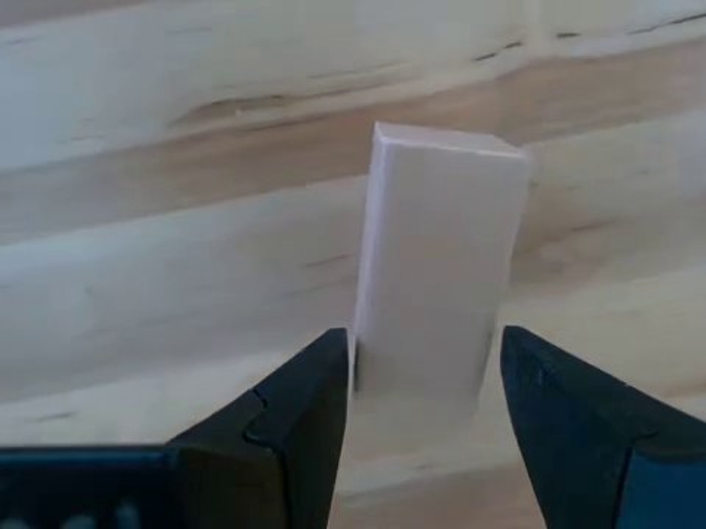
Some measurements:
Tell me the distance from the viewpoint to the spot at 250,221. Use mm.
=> ~123 mm
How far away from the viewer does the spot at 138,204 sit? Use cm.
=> ~12.1 cm
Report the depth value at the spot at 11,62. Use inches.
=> ~4.3 in
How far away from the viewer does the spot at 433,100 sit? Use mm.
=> ~113 mm
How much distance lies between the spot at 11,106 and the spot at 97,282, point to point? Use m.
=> ~0.045 m
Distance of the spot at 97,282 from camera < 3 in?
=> no
